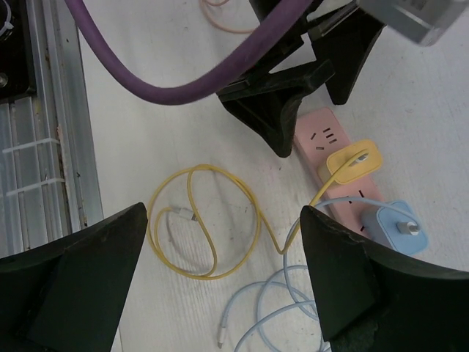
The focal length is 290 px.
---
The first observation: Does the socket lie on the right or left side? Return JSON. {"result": "right"}
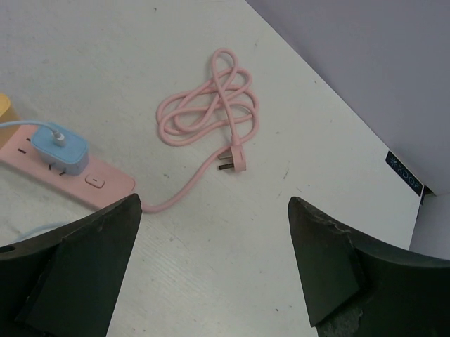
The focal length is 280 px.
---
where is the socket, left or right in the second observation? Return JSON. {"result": "left"}
